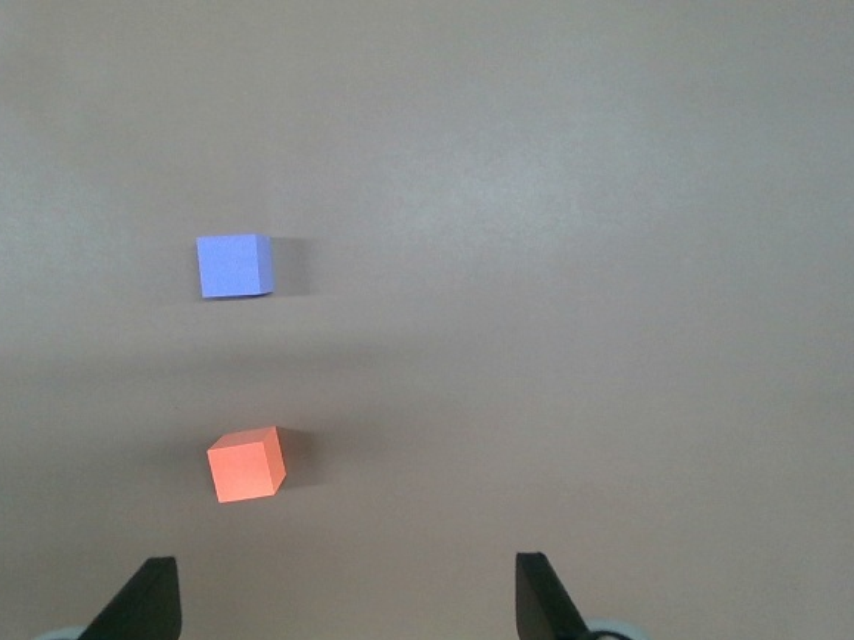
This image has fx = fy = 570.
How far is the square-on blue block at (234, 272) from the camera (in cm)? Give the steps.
True size ≈ 5.9 cm
Endpoints: (233, 235), (236, 295)
Size in the image = √((236 - 233)² + (295 - 235)²) = 60 px
Depth = focal length · true size / size in the image = 570 · 5.9 / 60 = 56.0 cm
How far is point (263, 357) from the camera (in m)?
0.642
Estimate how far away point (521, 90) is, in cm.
58.3
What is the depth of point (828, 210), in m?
0.592
